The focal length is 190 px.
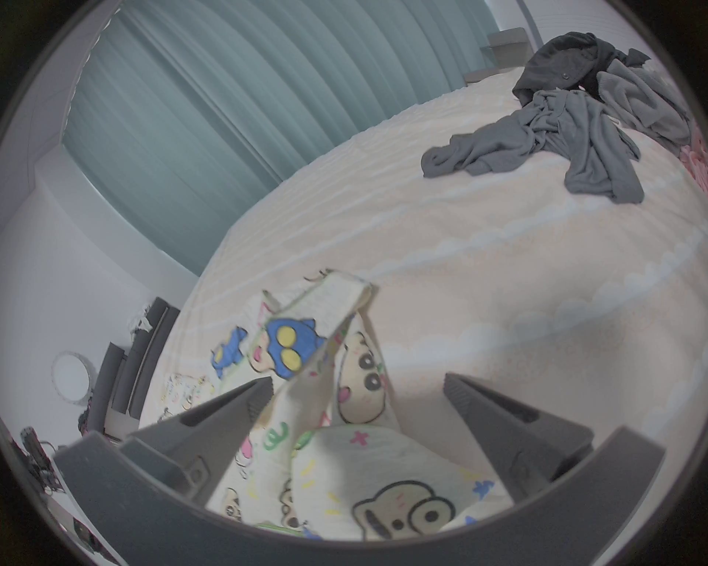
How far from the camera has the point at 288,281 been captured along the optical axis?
0.241 meters

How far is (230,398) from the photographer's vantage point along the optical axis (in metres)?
0.061

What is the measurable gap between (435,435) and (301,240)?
11.55 inches

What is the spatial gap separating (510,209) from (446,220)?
5.7 cm

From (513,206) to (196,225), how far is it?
6.798 ft

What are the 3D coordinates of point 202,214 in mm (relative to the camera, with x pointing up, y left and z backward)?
(595, 1301, -1320)

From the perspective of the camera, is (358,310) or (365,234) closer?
(358,310)

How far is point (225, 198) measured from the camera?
4.063ft

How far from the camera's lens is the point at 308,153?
41.03 inches

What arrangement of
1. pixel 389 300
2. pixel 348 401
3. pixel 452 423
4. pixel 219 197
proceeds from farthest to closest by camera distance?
pixel 219 197, pixel 389 300, pixel 348 401, pixel 452 423

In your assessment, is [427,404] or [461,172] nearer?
[427,404]

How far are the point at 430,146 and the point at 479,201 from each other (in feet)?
0.650

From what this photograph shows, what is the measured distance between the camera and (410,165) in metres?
0.258

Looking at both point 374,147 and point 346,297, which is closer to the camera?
point 346,297

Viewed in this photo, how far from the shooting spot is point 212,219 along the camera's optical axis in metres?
1.370

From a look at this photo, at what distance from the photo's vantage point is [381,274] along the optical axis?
15.9 centimetres

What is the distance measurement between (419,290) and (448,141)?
0.285 meters

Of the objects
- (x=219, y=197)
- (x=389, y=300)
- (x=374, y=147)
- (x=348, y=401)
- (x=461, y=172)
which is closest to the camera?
(x=348, y=401)

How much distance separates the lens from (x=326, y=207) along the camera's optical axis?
33.0 cm

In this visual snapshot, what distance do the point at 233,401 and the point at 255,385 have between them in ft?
0.058

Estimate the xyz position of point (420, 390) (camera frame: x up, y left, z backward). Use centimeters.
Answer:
(-5.8, -3.6, -9.2)

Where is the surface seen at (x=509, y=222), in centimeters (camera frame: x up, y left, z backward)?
(4.8, -12.1, -11.9)

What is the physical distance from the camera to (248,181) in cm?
115.5
